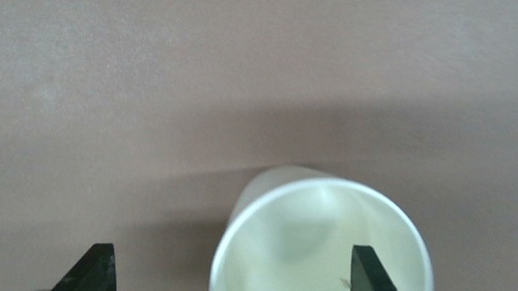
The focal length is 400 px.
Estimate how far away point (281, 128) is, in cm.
21.4
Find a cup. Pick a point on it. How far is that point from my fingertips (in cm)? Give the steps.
Where the fingertips would meet: pixel (232, 267), depth ≈ 16.4 cm
Cup: pixel (281, 268), depth ≈ 21.2 cm
Forward = object depth - fingertip depth = 21.2 - 16.4 = 4.8 cm
Right of the fingertips ≈ 2.3 cm
Down from the fingertips ≈ 1.9 cm
Straight-line distance = sqrt(forward^2 + right^2 + down^2) = sqrt(4.8^2 + 2.3^2 + 1.9^2) = 5.7 cm
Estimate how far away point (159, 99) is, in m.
0.21
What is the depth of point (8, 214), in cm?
20.4
